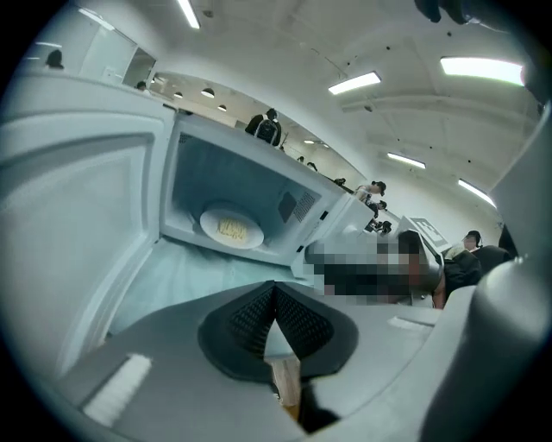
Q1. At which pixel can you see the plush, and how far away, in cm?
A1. The camera can't see the plush from here.

Q2. From the camera's viewpoint, is the point at x=188, y=163 closer in than the open white microwave at x=258, y=194?
A2. Yep

